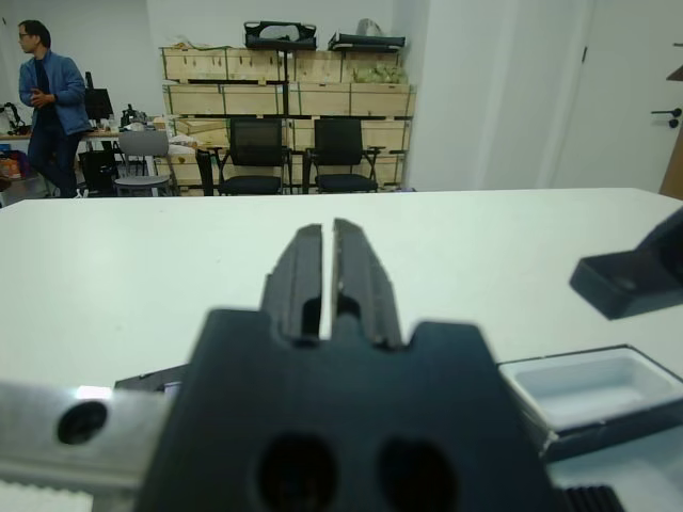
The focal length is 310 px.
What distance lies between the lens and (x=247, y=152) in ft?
8.886

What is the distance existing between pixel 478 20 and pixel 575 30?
0.800 meters

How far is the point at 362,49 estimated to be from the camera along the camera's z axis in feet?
8.958

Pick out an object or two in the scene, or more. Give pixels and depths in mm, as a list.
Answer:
- person (48,107): 2311 mm
- box (598,387): 195 mm

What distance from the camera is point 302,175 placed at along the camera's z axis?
285.1 centimetres

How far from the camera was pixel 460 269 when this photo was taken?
369 mm

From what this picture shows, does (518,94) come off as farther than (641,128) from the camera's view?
Yes

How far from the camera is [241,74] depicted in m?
2.629

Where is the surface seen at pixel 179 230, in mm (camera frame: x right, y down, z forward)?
(-223, -42, 480)

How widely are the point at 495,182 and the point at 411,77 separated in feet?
4.060

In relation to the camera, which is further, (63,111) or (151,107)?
(151,107)

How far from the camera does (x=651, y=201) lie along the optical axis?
2.171 ft

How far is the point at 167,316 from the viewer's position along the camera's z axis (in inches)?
11.18

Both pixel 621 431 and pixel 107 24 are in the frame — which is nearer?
pixel 621 431

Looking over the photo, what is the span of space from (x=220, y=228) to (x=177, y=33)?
3.012m

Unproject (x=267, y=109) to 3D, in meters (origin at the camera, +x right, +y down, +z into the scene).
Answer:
(-0.515, -1.314, 2.774)

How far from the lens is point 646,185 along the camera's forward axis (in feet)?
6.705

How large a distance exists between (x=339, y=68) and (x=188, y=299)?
3027 mm
